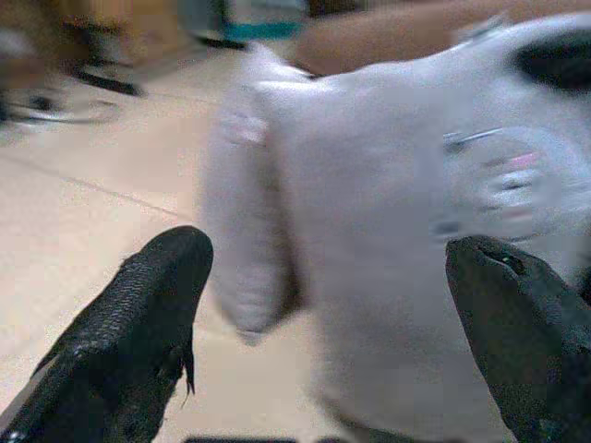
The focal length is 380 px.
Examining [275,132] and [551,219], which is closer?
[551,219]

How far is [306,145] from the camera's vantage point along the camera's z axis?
0.339 meters

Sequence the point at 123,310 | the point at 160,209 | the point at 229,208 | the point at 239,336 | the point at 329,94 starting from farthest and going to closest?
the point at 160,209 > the point at 239,336 > the point at 229,208 > the point at 329,94 > the point at 123,310

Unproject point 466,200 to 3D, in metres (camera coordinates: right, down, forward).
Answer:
(0.129, -0.017, 0.295)

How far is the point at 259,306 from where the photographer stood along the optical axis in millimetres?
578

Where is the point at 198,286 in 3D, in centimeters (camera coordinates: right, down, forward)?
(-2.5, 1.6, 9.1)

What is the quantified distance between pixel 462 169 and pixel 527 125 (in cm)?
5.5

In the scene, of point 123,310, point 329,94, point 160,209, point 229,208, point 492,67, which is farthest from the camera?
point 160,209

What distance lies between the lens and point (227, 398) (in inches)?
21.59

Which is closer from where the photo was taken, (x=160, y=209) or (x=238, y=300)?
(x=238, y=300)

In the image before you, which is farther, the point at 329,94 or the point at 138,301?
the point at 329,94

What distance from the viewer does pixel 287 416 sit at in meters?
0.525

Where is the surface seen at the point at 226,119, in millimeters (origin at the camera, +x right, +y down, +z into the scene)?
(-97, -133, 489)

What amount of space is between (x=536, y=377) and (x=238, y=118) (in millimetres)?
442

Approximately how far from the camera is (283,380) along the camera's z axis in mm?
563

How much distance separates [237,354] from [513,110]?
50.7 cm

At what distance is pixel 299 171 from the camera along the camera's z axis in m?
0.352

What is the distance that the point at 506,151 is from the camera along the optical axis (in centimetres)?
28.4

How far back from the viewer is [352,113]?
31.3cm

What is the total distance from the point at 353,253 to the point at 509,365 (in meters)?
0.277

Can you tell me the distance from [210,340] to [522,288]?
61.2 cm

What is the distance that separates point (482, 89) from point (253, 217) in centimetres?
31.1

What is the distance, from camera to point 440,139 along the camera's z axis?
11.59 inches
